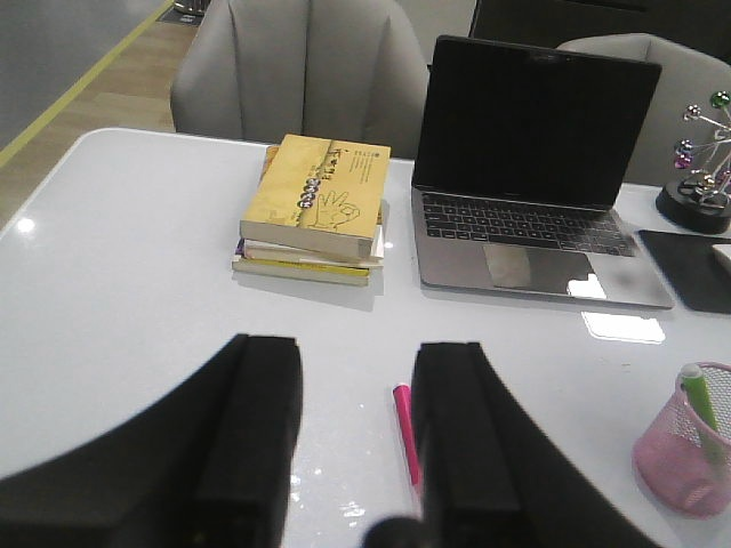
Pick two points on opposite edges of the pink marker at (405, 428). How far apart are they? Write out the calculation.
True size ≈ 8.8 cm
Edge pixels: (400, 384), (413, 484)
Apparent size = √((413 − 400)² + (484 − 384)²) = 101 px
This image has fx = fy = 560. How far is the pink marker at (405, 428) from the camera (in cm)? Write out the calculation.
Distance = focal length × true size / apparent size = 560 × 8.8 / 101 = 48.8 cm
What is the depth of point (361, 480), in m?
0.45
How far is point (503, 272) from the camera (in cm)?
67.1
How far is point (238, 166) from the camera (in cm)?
79.7
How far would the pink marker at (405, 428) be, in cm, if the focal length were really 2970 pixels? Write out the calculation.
Distance = focal length × true size / apparent size = 2970 × 8.8 / 101 = 258.8 cm
